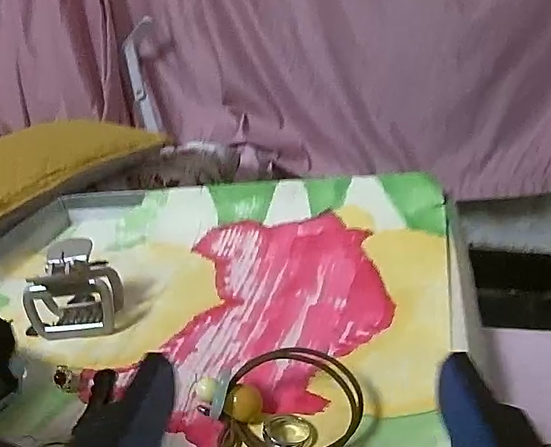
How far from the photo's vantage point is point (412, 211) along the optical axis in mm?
314

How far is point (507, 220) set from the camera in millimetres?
1232

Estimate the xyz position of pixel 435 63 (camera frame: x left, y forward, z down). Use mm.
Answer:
(-386, 1076, -395)

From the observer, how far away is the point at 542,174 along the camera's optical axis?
1.092 m

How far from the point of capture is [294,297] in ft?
0.931

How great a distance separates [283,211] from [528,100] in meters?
0.965

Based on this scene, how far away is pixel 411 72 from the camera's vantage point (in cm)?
111.3

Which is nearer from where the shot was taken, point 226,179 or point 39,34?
point 226,179

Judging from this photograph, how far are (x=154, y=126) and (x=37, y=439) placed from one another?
128.8 centimetres

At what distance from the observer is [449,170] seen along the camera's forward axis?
120.8 centimetres

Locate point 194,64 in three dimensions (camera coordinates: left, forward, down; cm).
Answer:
(24.4, 135.7, -47.4)

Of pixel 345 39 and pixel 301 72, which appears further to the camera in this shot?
pixel 301 72

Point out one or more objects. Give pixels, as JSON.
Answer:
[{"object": "bangles", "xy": [306, 414]}]

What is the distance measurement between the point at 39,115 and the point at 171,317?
1.685 metres

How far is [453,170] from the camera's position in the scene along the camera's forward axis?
1204mm

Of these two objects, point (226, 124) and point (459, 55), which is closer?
point (459, 55)

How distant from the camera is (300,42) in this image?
1.198 meters

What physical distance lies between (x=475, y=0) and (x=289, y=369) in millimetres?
1044
